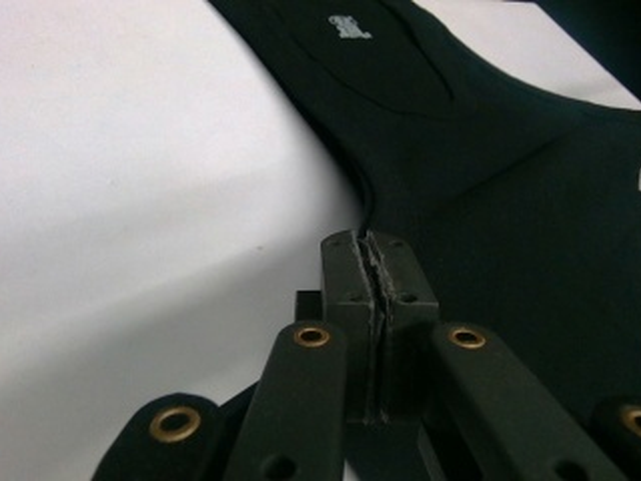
Estimate the camera's range to point [163, 265]. (in cm)
Answer:
~15.1 centimetres
Need to know if point [367, 185] is further from the camera than point [239, 215]. Reply YES or NO.
Answer:
YES
For this image, determine the depth of point [147, 289]. (in cm)
Answer:
~14.4 centimetres
